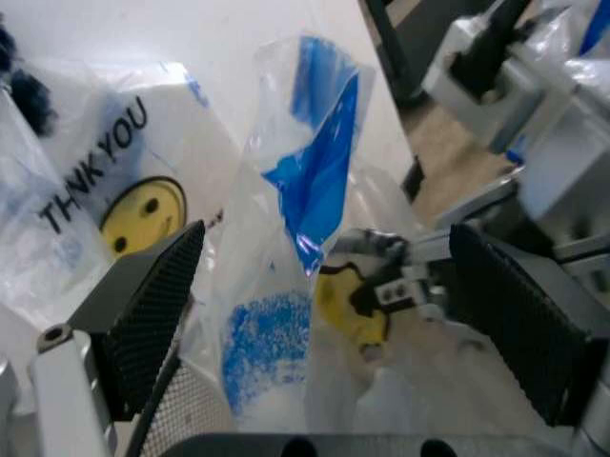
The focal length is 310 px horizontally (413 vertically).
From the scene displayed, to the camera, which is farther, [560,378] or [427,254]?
[427,254]

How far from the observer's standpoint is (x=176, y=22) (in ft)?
1.36

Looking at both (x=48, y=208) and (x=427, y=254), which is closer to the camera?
(x=427, y=254)

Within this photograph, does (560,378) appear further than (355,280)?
No

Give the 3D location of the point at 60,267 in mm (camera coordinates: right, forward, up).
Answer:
(-258, 325, -29)

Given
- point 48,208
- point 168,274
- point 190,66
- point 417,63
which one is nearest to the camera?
point 168,274

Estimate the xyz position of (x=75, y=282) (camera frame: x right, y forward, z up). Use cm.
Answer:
(-24.6, 33.1, -4.2)

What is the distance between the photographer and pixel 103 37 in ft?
1.21

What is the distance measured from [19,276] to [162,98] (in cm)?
20.3

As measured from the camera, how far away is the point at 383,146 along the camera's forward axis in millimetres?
691

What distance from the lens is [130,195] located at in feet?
1.26

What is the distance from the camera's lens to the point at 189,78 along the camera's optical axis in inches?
15.09

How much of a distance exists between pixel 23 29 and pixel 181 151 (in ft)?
0.58

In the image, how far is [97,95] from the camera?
35.0 cm

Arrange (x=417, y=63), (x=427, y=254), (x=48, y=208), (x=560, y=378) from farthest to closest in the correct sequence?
1. (x=417, y=63)
2. (x=48, y=208)
3. (x=427, y=254)
4. (x=560, y=378)

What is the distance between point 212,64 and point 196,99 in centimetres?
8.1

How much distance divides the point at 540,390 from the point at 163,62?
0.46 metres

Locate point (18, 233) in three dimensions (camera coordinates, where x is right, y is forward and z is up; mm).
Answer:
(-287, 309, -2)

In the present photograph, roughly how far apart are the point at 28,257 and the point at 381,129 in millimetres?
613

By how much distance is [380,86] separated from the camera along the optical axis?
678 mm

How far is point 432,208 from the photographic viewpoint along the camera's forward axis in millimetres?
715

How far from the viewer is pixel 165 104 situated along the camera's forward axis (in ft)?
1.23
